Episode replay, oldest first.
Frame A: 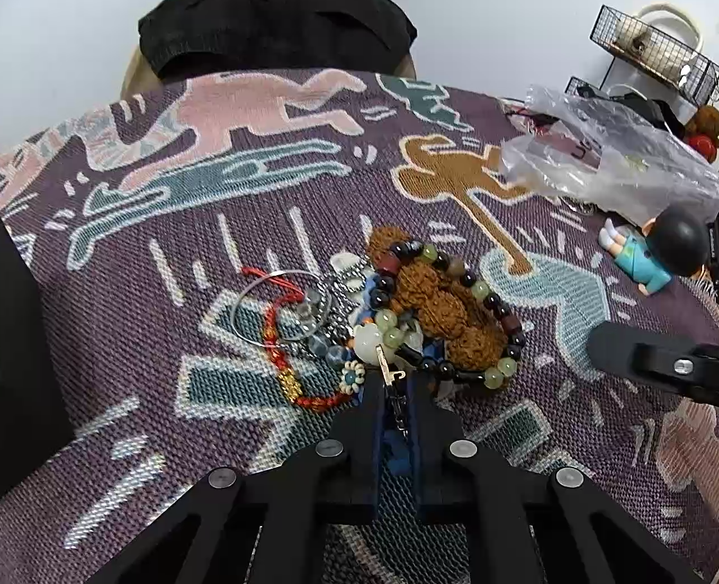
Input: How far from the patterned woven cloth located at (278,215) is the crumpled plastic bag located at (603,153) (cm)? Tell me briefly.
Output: It's about 29.3 cm.
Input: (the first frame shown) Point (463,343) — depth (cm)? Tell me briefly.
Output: It's 12.2 cm away.
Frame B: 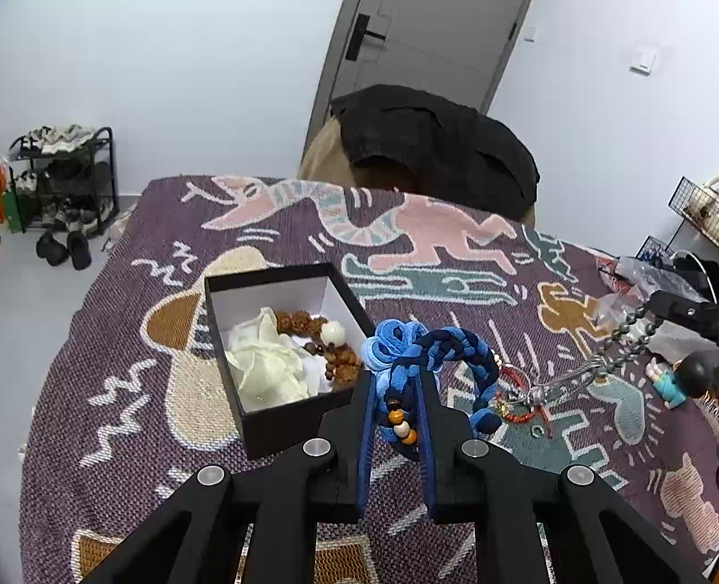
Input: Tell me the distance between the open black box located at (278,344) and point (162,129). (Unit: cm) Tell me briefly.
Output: Looks like 165.5 cm.
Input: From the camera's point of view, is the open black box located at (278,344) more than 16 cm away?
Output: Yep.
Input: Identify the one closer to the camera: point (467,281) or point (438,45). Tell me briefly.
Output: point (467,281)
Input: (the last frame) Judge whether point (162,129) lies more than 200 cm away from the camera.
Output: Nope.
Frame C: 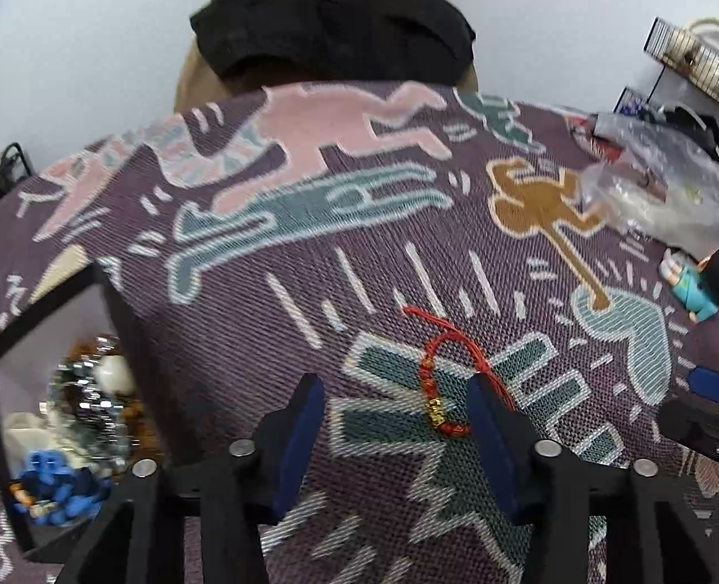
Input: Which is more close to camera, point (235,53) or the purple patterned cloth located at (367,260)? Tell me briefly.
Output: I'd say the purple patterned cloth located at (367,260).
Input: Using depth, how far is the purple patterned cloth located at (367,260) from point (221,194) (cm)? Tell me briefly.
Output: That's roughly 13.6 cm.
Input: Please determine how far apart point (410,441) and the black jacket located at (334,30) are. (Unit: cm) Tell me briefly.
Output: 56.1 cm or so.
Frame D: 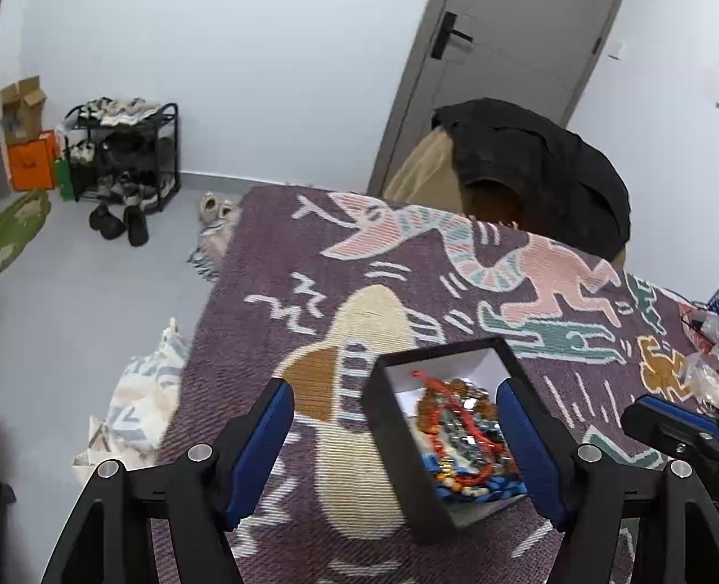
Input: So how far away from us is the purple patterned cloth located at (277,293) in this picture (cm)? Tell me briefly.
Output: It's 29.9 cm away.
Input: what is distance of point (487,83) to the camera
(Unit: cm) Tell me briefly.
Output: I'd say 130.9 cm.
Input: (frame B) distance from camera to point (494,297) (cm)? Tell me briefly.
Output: Maybe 40.1 cm.
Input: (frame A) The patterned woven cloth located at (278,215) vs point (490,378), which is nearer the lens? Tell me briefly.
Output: Point (490,378) sits closer.
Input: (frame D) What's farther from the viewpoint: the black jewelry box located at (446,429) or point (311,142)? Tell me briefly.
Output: It would be point (311,142).
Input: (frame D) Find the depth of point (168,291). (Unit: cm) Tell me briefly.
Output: Somewhere near 118.8 cm.
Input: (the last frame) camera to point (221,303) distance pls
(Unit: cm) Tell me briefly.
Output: The camera is 27.2 cm from point (221,303).
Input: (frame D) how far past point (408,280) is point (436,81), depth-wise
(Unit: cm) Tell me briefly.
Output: The gap is 96.1 cm.
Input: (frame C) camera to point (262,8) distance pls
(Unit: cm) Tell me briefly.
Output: The camera is 37.4 cm from point (262,8).
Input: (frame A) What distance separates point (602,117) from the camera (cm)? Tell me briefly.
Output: It's roughly 30.4 cm from the lens.
